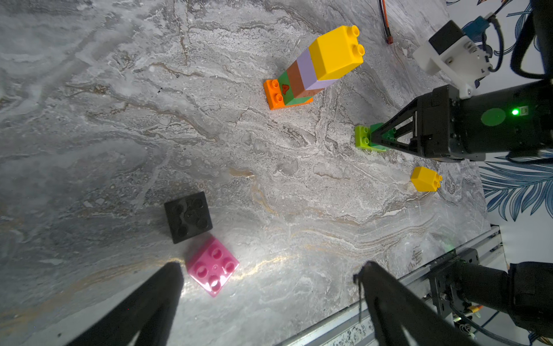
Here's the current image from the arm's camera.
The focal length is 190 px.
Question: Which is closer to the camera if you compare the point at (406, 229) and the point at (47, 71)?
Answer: point at (47, 71)

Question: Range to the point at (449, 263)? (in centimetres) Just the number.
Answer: 36.5

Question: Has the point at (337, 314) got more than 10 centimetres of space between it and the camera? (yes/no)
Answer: yes

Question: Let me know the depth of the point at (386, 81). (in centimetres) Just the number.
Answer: 35.8

